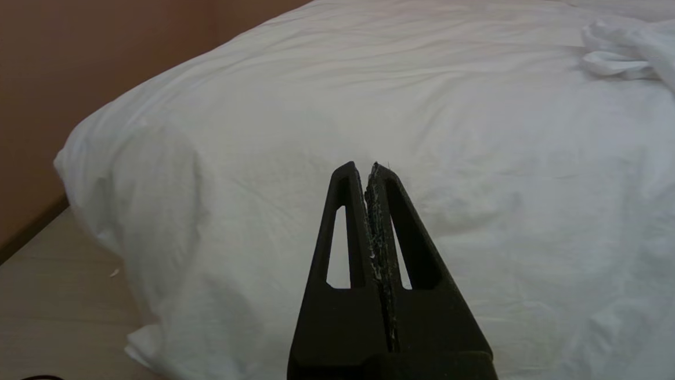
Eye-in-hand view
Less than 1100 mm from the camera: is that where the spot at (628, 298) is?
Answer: yes
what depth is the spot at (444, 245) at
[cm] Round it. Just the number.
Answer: 47
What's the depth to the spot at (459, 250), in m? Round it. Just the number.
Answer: 0.47
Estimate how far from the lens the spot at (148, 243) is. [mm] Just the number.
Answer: 529
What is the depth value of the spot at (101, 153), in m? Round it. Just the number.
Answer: 0.57
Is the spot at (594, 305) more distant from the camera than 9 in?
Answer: yes
